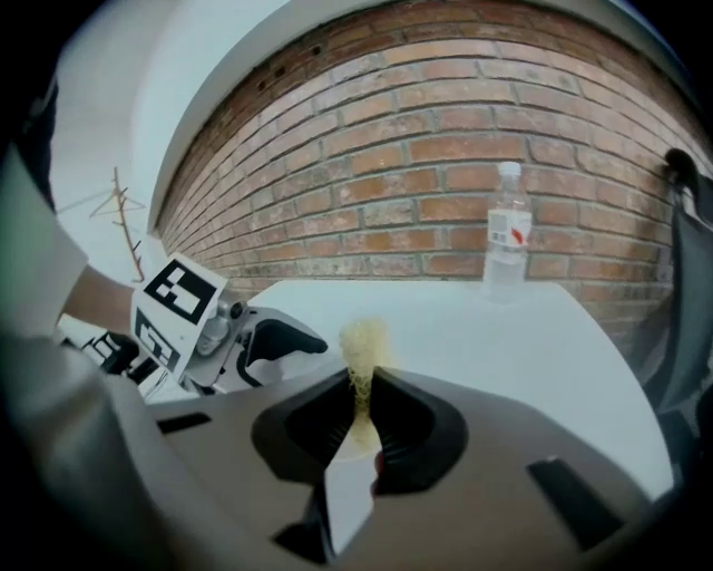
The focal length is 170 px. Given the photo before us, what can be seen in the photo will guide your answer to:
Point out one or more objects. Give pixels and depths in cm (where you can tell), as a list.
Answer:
- dark bag [685,279]
- brick wall [367,201]: 34.6 cm
- sponge [362,346]

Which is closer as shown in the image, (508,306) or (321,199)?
(508,306)

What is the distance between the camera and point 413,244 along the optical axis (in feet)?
1.157

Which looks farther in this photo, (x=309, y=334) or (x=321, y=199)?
(x=321, y=199)

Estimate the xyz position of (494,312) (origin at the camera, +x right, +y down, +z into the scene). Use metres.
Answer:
(0.221, 0.048, 0.235)

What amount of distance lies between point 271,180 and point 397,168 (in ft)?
1.154

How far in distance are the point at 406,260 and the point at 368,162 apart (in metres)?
0.229

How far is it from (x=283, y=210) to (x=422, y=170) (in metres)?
0.374

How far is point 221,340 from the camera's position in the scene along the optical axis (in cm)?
12.0

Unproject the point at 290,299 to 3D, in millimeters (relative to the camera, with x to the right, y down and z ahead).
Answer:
(-184, 41, 422)

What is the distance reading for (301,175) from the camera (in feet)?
1.210

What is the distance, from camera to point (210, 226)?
0.627 meters

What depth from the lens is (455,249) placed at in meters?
0.322

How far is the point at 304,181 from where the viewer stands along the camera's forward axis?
0.373 metres

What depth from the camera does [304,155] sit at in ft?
1.119

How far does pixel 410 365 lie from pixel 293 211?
45.2cm

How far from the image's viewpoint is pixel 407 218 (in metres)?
0.332

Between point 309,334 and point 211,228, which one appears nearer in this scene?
point 309,334
